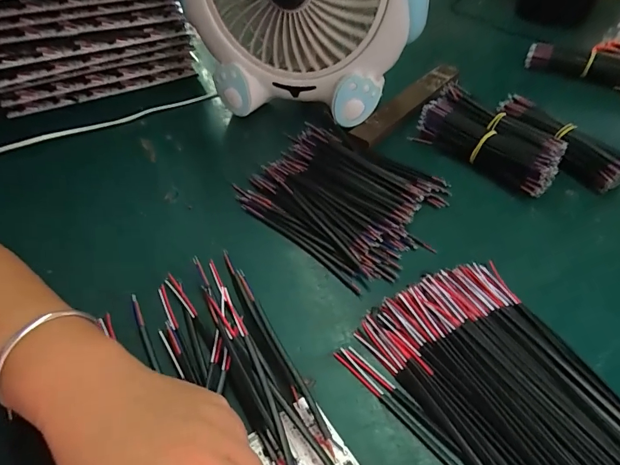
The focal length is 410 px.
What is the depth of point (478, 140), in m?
0.41
